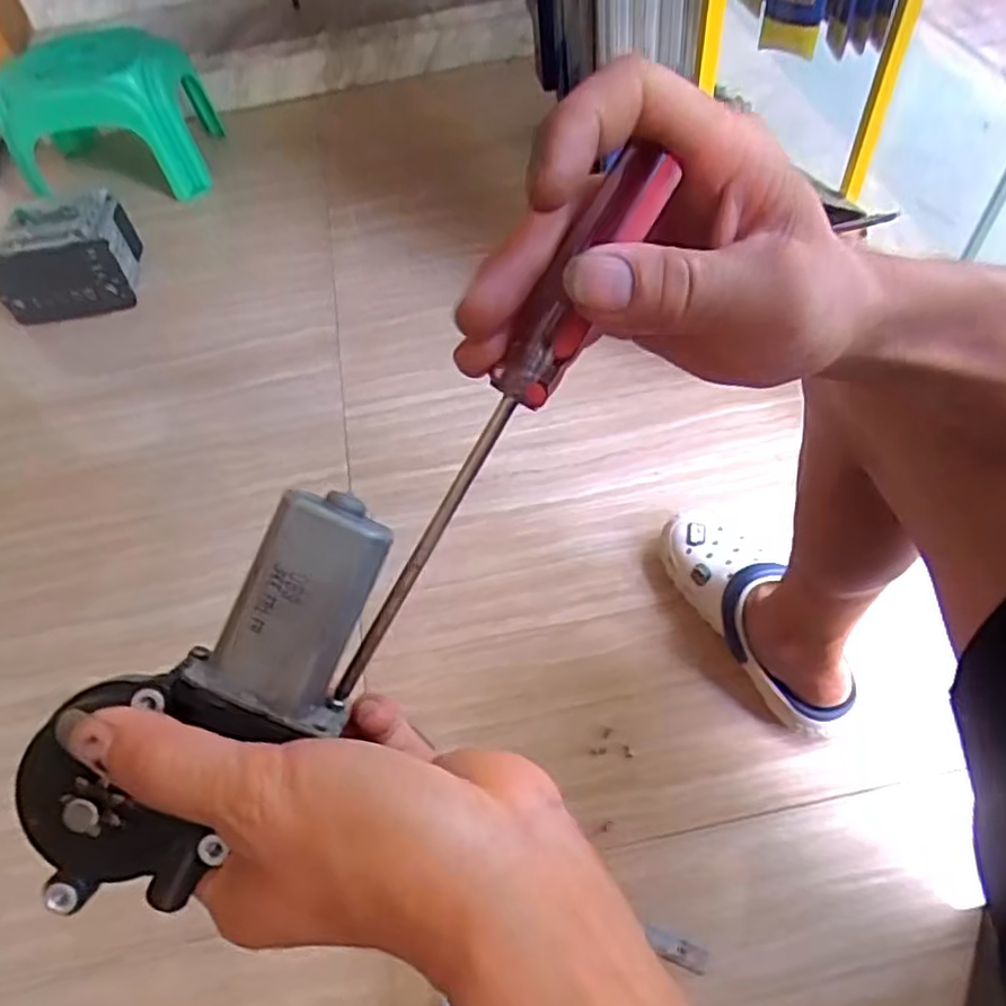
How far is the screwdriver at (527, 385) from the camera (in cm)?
23.3
